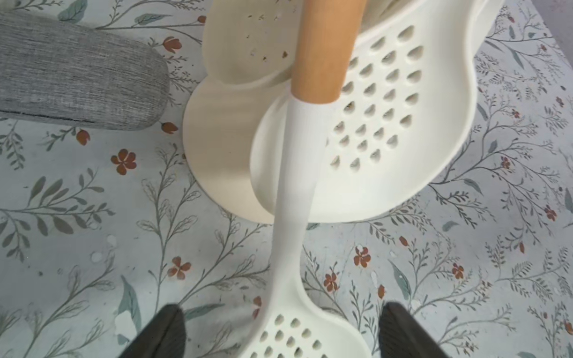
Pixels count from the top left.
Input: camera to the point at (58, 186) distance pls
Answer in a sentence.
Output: The point at (58, 186) appears at a camera distance of 202 mm.
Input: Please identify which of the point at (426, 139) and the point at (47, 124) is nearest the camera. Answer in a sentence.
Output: Comparing the point at (426, 139) with the point at (47, 124), the nearer to the camera is the point at (426, 139).
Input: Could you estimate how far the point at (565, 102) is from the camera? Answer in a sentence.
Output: Relative to the camera, the point at (565, 102) sits at a depth of 449 mm.
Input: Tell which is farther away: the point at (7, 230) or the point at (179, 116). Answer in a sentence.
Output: Depth comparison of the point at (7, 230) and the point at (179, 116): the farther is the point at (179, 116).
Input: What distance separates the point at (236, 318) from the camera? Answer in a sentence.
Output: The estimated depth of the point at (236, 318) from the camera is 218 mm.
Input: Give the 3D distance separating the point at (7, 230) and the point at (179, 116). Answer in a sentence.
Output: The point at (179, 116) lies at a distance from the point at (7, 230) of about 120 mm.
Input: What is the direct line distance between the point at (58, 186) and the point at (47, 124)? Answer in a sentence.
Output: Taking depth into account, the point at (58, 186) and the point at (47, 124) are 41 mm apart.
